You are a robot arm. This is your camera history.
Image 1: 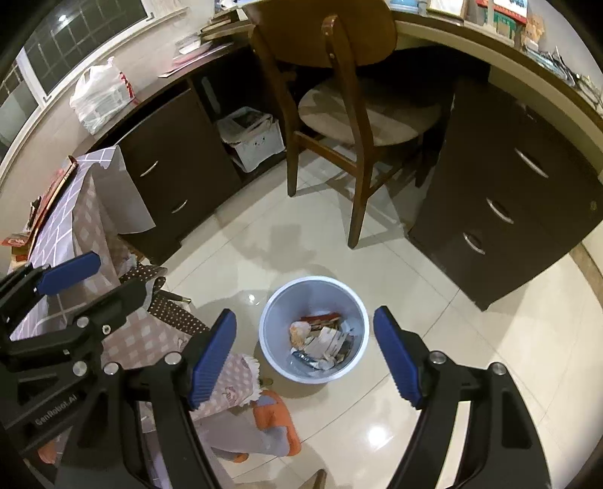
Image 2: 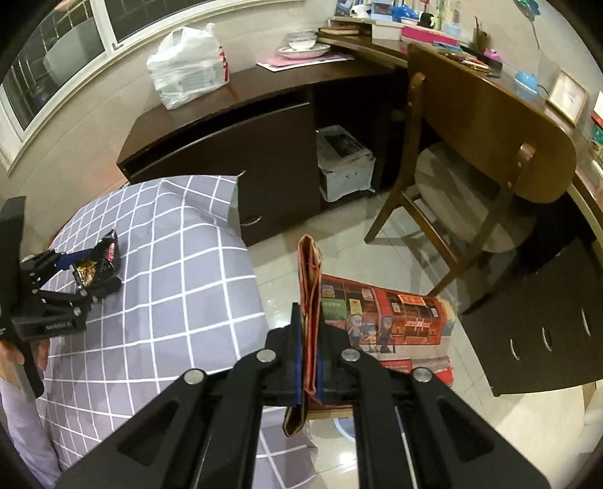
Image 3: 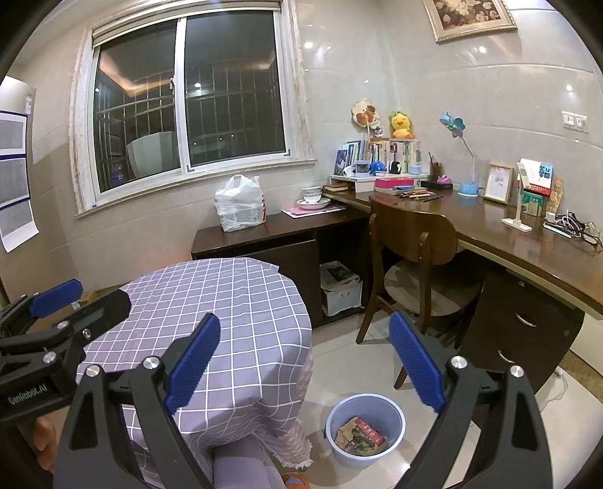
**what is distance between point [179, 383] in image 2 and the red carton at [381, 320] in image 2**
119 millimetres

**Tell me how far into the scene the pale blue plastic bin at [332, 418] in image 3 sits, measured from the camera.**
590 millimetres

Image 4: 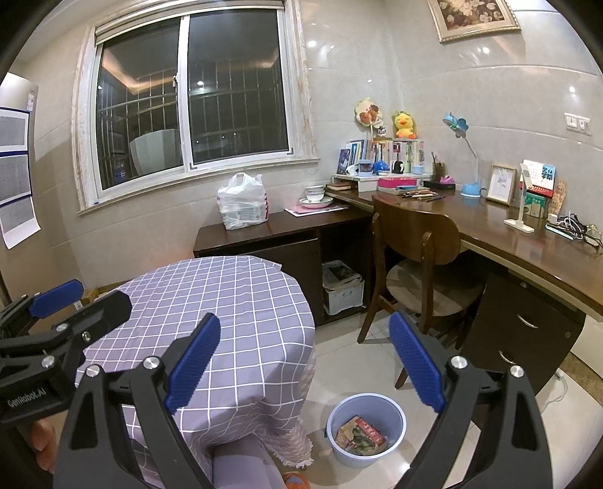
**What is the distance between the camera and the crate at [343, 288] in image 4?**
1317 millimetres

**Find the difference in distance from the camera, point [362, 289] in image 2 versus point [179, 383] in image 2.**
91 millimetres

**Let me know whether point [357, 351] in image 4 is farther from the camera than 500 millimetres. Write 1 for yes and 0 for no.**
1

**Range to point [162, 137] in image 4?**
1185 millimetres

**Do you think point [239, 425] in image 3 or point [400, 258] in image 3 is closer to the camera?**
point [239, 425] in image 3

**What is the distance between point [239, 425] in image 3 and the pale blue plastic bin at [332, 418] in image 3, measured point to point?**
459 millimetres

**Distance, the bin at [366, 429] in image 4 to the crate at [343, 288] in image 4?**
811 millimetres

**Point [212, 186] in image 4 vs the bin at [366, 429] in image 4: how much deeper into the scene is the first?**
625 millimetres

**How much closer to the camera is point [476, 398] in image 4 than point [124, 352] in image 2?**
100 millimetres

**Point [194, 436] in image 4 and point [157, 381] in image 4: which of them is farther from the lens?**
point [194, 436] in image 4

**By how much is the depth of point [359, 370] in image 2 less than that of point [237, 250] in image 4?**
936 millimetres

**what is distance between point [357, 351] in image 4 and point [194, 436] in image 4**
1086 millimetres

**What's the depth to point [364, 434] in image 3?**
608 millimetres

